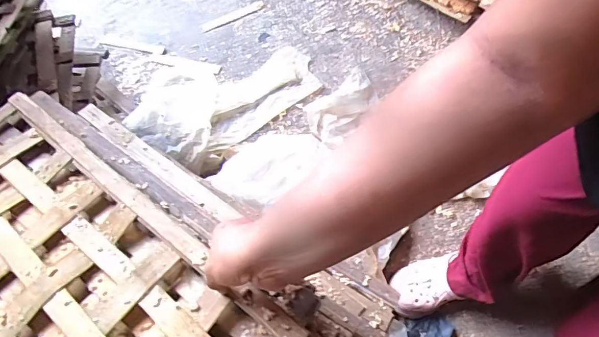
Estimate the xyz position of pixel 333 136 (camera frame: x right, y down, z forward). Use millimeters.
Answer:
(90, -86, 1083)

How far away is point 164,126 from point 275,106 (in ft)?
1.079

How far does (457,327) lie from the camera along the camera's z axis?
923 millimetres

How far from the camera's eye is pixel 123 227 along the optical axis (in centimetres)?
45.7

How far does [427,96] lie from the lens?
257mm

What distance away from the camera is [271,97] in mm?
1211

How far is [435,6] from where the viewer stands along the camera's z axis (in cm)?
134.2

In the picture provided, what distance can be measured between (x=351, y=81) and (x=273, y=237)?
1.011 metres

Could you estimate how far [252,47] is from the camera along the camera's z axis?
132.9 centimetres

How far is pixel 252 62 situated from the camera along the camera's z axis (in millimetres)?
1295

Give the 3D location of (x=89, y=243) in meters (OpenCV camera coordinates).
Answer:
(-0.233, 0.083, 0.451)

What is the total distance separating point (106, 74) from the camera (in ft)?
4.238

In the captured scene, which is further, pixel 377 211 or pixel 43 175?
pixel 43 175

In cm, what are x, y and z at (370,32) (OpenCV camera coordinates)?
(24.0, -45.8, 136.9)

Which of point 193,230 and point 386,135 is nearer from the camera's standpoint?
point 386,135

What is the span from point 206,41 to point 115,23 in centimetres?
33.9

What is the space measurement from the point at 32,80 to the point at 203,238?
54.5 centimetres

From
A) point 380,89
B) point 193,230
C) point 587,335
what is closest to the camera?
point 193,230

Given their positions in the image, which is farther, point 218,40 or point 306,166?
point 218,40

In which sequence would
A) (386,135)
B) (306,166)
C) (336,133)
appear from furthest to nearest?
(336,133)
(306,166)
(386,135)

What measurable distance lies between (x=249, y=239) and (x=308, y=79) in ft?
3.282

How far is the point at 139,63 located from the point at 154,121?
399 millimetres

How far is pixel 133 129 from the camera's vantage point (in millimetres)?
1002
